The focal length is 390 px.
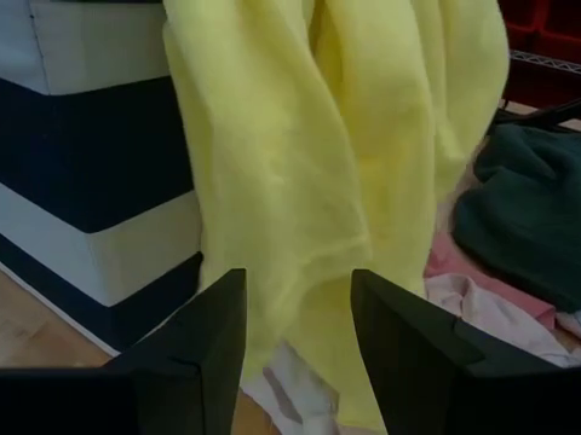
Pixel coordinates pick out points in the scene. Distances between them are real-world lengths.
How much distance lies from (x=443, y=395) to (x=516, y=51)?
2.06m

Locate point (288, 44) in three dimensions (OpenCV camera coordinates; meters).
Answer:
(-0.001, -0.047, 0.107)

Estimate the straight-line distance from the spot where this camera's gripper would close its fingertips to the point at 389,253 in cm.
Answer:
4.3

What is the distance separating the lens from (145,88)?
0.14 metres

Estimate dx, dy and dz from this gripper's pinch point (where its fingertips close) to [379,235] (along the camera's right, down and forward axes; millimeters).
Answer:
(27, -14, 27)

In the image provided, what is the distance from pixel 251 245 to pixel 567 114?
0.68 meters

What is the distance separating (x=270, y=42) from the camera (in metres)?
0.11

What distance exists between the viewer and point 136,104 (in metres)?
0.14

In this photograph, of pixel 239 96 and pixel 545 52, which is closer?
pixel 239 96

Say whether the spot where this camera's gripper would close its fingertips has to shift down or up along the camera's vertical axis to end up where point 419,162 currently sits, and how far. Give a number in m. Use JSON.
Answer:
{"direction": "up", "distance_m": 0.038}

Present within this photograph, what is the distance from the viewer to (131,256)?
19.2 centimetres

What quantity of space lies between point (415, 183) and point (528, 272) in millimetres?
328

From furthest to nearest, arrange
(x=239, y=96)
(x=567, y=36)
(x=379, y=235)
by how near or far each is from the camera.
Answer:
(x=567, y=36)
(x=379, y=235)
(x=239, y=96)

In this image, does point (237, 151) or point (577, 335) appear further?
point (577, 335)

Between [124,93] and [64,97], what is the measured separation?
20 mm

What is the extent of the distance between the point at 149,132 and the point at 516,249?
382 mm

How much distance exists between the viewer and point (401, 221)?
135 millimetres

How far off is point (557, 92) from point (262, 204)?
6.735 ft

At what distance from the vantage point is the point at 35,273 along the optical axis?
0.25 m

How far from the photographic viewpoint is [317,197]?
12.1cm

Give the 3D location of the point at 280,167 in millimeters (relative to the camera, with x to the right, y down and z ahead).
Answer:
(-3, -15, 115)

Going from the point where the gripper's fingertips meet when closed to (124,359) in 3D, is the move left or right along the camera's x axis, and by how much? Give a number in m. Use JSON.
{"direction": "left", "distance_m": 0.029}

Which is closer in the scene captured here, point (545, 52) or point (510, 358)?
point (510, 358)

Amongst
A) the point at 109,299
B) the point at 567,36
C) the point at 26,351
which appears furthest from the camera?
the point at 567,36

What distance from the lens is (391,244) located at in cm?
13.8

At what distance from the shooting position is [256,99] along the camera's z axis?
10.9 cm

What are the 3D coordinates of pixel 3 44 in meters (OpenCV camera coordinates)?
(-0.089, -0.054, 0.116)
